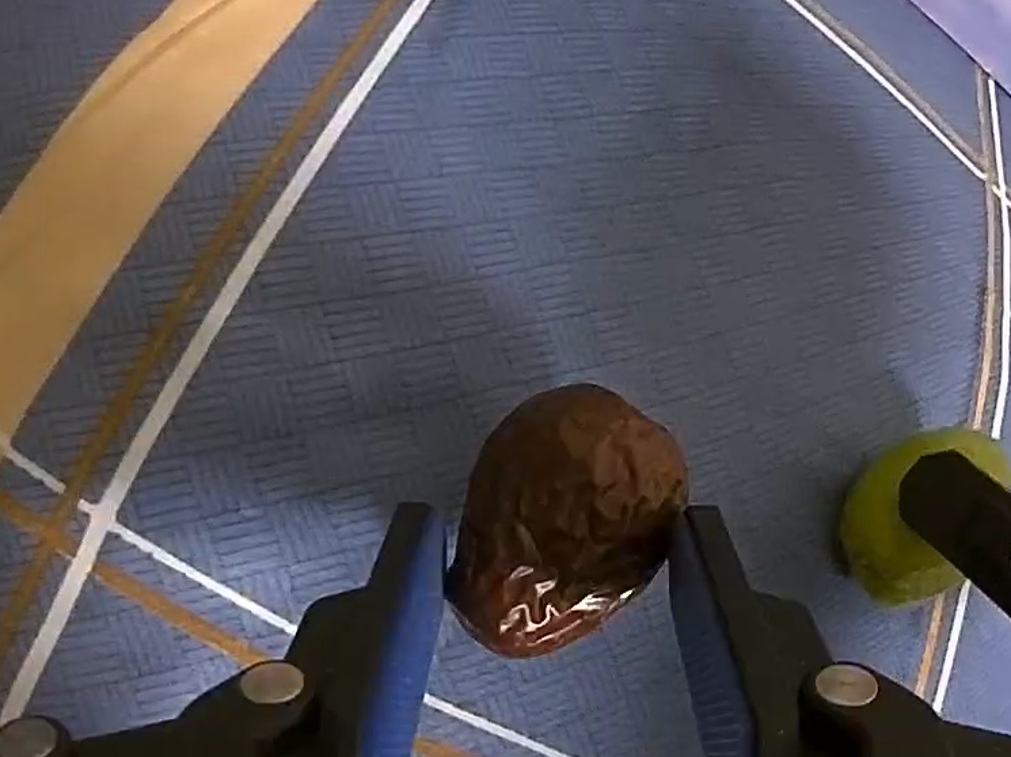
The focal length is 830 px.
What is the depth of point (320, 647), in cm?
8.1
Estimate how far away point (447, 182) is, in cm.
16.9
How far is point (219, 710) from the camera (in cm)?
6.8
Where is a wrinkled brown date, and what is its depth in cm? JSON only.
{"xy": [569, 533], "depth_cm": 11.2}
